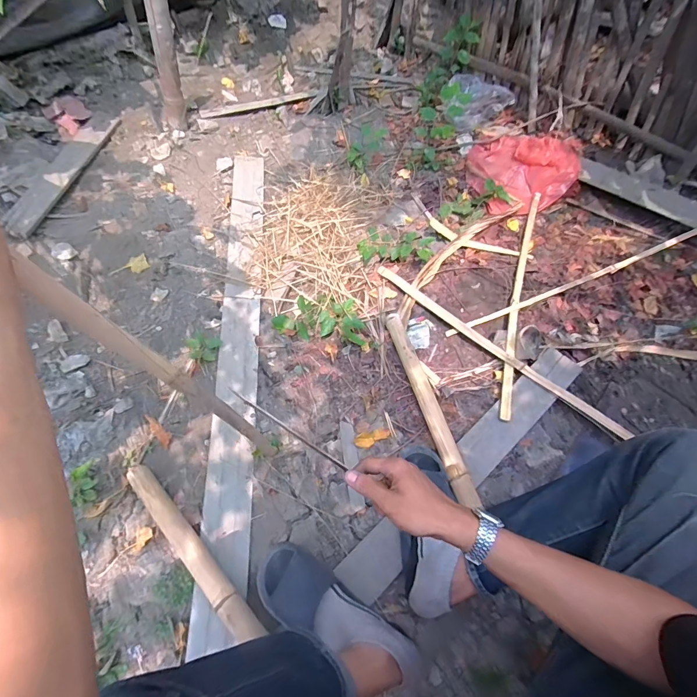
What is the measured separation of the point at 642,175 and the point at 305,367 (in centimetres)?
124.5

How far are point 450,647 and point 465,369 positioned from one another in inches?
23.56

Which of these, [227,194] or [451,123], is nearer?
[227,194]

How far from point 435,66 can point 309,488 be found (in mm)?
1727

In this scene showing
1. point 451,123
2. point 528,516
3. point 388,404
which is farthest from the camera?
point 451,123

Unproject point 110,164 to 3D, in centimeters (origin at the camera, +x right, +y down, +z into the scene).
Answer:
(-80.8, -62.5, 127.1)

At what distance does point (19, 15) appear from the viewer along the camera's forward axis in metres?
1.11

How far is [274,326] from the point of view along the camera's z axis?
3.582ft

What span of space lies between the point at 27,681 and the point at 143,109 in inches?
66.44

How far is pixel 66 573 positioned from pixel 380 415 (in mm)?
780

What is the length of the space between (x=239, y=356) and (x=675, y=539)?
3.064 ft

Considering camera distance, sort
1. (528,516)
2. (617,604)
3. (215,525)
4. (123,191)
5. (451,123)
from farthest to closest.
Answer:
(451,123)
(123,191)
(215,525)
(528,516)
(617,604)

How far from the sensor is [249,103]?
1.47 m

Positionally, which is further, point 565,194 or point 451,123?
point 451,123

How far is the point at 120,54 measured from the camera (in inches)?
55.24

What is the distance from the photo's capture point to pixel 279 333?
1.08 metres

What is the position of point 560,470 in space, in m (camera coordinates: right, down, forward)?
(0.476, 0.274, 0.842)

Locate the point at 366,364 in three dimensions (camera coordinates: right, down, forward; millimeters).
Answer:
(50, 44, 1032)

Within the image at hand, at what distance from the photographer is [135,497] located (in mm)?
864

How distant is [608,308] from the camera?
1.06 metres

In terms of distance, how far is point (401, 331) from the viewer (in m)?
1.00

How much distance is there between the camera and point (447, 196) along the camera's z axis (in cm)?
132.1

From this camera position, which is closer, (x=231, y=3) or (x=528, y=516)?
(x=528, y=516)
